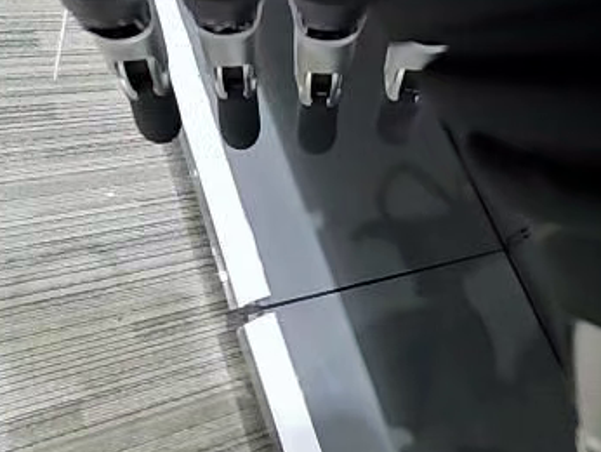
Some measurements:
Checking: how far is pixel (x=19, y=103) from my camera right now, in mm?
approximately 720 millimetres
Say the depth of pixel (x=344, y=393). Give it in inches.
approximately 20.8 inches
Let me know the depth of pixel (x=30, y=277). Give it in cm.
approximately 63.1 centimetres
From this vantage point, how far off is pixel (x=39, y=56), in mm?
approximately 758 millimetres
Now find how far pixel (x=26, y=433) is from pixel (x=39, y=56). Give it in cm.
approximately 48.9 centimetres
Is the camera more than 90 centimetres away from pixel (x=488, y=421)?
no
